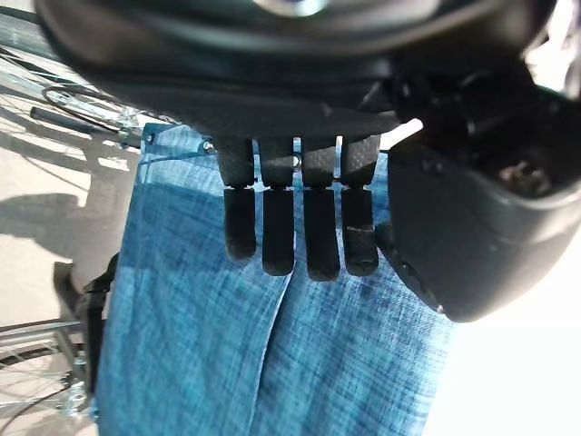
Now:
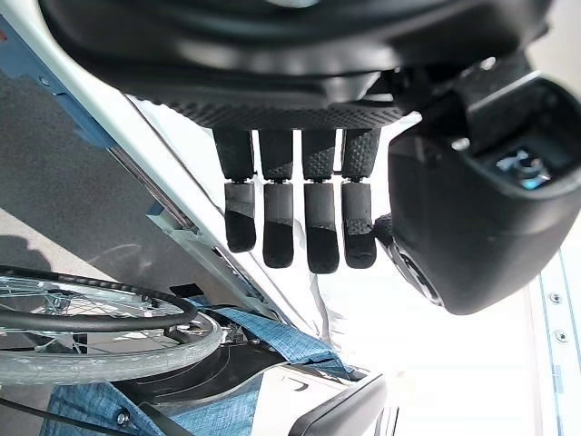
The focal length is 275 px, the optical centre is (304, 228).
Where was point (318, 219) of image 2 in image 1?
moved
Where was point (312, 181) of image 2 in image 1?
moved
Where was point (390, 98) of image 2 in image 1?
on the gripper
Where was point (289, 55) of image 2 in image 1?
moved
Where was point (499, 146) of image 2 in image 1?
on the gripper
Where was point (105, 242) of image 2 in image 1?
hidden
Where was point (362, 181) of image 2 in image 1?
moved
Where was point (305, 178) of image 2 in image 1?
moved
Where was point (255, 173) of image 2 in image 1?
moved
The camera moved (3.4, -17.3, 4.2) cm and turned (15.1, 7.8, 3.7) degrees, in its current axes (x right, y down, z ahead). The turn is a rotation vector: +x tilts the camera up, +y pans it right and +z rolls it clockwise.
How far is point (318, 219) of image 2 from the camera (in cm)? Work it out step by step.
In image 1: it moved, so can't triangulate
Estimated depth ≈ 13.9 cm
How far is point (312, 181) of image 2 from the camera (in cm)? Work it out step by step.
In image 1: it moved, so can't triangulate
Estimated depth ≈ 13.9 cm
